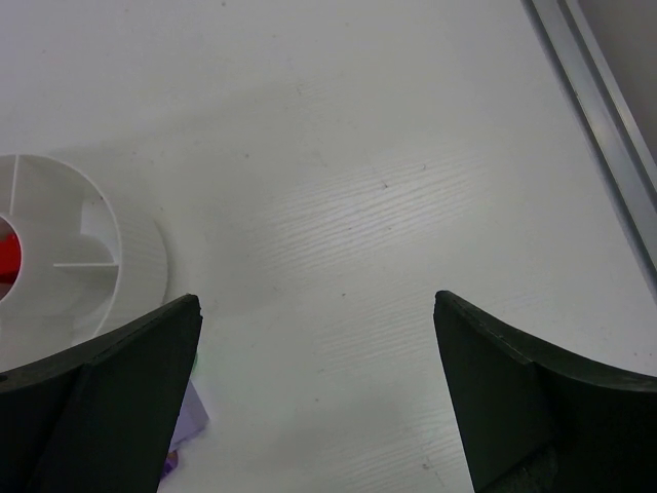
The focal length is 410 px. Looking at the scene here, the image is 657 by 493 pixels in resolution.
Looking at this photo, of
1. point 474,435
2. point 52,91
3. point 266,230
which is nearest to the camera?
point 474,435

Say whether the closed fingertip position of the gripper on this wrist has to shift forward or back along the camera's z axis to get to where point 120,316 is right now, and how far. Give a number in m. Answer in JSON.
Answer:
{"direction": "forward", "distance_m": 0.104}

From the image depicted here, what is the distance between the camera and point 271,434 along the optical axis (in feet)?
1.05

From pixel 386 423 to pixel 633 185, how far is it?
292 millimetres

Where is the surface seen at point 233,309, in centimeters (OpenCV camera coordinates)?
(-8.0, 5.0, 33.5)

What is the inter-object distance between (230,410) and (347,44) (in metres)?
0.33

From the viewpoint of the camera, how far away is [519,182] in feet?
1.13

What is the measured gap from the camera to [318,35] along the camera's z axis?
37.0cm

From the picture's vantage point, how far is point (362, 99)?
359 millimetres

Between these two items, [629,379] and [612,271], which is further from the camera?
[612,271]

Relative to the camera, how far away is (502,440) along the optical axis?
91mm

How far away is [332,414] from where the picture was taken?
32.1 cm

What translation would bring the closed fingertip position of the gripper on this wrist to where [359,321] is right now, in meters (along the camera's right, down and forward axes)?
(0.029, 0.040, 0.182)

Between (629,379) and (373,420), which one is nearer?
(629,379)

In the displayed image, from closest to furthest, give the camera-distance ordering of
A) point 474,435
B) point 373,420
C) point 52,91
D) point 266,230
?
point 474,435 → point 373,420 → point 266,230 → point 52,91

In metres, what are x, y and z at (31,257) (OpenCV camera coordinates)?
(-0.170, 0.004, 0.228)

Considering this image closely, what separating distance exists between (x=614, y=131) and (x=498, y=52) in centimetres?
12.4

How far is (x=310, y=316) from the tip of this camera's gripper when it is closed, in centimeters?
18.7

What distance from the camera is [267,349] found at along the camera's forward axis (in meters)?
0.33

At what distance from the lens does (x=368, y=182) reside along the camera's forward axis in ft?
1.14

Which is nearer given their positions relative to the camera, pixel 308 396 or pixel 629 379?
pixel 629 379

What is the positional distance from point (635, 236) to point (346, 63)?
0.29 meters

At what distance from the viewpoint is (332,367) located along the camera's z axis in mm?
326

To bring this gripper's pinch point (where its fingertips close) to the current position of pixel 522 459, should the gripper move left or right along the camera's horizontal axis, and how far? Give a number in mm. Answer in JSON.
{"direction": "right", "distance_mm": 44}

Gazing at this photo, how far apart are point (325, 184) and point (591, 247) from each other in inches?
9.00

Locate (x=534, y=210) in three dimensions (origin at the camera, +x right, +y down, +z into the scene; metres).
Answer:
(0.172, -0.033, 0.341)

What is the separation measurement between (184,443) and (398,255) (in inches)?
8.97
